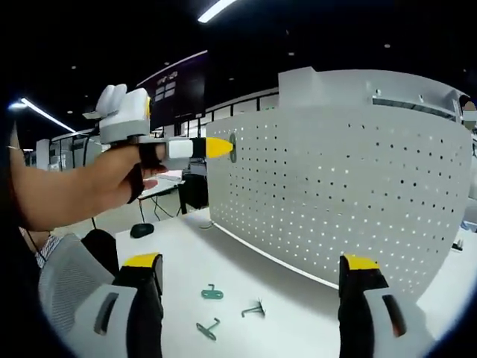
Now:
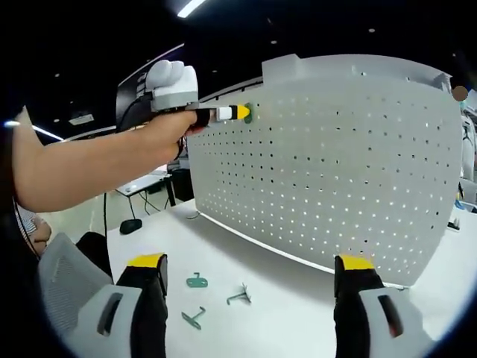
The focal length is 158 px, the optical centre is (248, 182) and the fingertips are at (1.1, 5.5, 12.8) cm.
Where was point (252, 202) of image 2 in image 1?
[263, 216]
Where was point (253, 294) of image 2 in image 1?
[267, 309]
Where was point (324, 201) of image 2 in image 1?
[330, 221]
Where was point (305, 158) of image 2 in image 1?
[315, 180]
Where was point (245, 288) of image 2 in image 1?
[260, 302]
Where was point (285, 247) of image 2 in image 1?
[292, 261]
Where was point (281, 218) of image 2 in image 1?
[289, 233]
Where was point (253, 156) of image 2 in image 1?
[266, 173]
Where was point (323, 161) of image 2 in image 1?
[332, 184]
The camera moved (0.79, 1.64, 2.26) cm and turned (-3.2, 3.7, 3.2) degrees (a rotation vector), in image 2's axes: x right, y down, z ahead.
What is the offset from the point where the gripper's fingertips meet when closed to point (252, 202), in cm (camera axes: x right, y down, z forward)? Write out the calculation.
Match in image 1: (263, 216)
Lens distortion: small
Corrected for the turn = (263, 216) rotated by (3.2, -3.7, -3.2) degrees = (254, 206)
Disparity in y = 206 - 202 = 4 px, too small to triangulate
Depth ~ 36.9 cm
Right of the camera = (x - centre x) * depth / focal length = (252 - 248) * 36.9 / 158 = 0.9 cm
Down from the camera = (y - centre y) * depth / focal length = (202 - 182) * 36.9 / 158 = 4.7 cm
From the fingertips = (right, down, depth) - fingertips = (0.9, 4.7, 36.9) - (1.1, 5.5, 12.8) = (-0.2, -0.8, 24.1) cm
Between the fingers? no
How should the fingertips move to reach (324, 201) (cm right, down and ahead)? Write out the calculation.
Match in image 1: (330, 221)
Lens distortion: too large to triangulate
Depth ~ 25.1 cm
Right of the camera ~ 13.3 cm
Down from the camera ~ 3.3 cm
From the fingertips = (right, down, depth) - fingertips = (13.3, 3.3, 25.1) - (1.1, 5.5, 12.8) = (12.2, -2.2, 12.3) cm
Between the fingers? no
